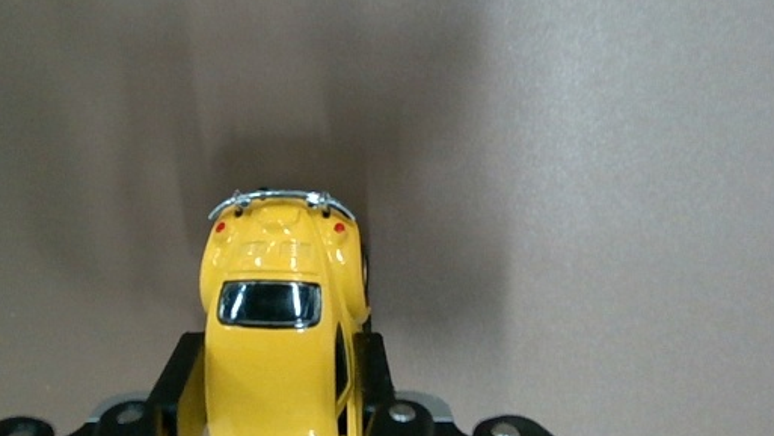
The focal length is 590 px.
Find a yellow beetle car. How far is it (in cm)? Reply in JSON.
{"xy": [284, 264], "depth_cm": 14.3}
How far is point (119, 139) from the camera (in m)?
0.172
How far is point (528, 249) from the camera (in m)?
0.162
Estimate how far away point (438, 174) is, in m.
0.161
